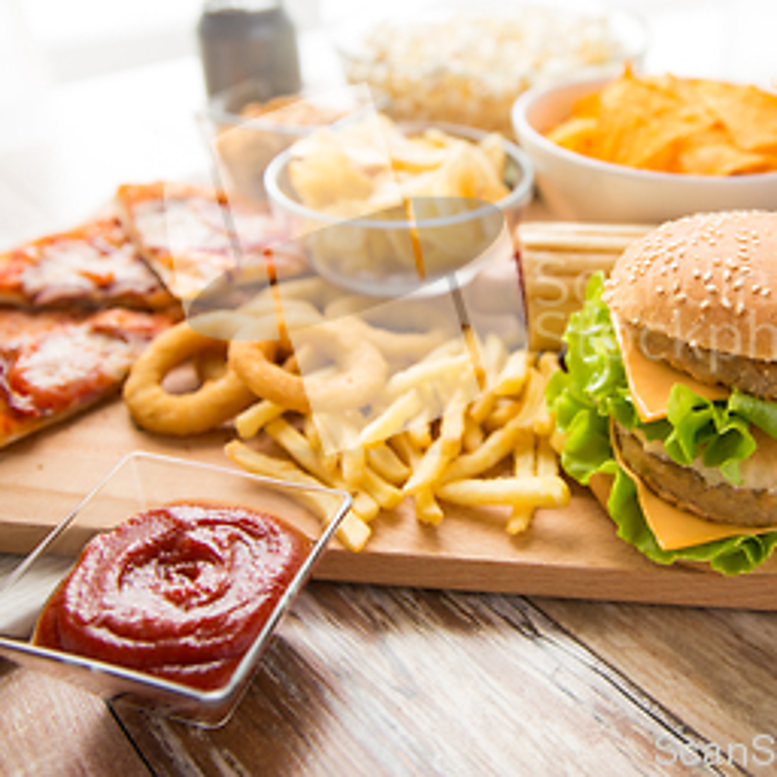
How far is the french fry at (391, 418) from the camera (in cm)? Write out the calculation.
Endpoints: (363, 447), (420, 395)
Real size ≈ 2.8 cm
Apparent size = √((420 − 363)² + (447 − 395)²) = 77 px
Focal length ≈ 1130 px
Distance from the camera = focal length × real size / apparent size = 1130 × 2.8 / 77 = 41.1 cm
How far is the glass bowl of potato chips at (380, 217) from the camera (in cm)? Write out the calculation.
Endpoints: (263, 187), (532, 187)
Real size ≈ 11.2 cm
Apparent size = 532 − 263 = 269 px
Distance from the camera = focal length × real size / apparent size = 1130 × 11.2 / 269 = 47.0 cm
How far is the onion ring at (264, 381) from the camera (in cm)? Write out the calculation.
Endpoints: (234, 340), (307, 413)
Real size ≈ 3.8 cm
Apparent size = √((307 − 234)² + (413 − 340)²) = 103 px
Distance from the camera = focal length × real size / apparent size = 1130 × 3.8 / 103 = 41.7 cm
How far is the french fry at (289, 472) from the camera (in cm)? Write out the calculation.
Endpoints: (234, 440), (368, 540)
Real size ≈ 5.7 cm
Apparent size = √((368 − 234)² + (540 − 440)²) = 167 px
Distance from the camera = focal length × real size / apparent size = 1130 × 5.7 / 167 = 38.6 cm
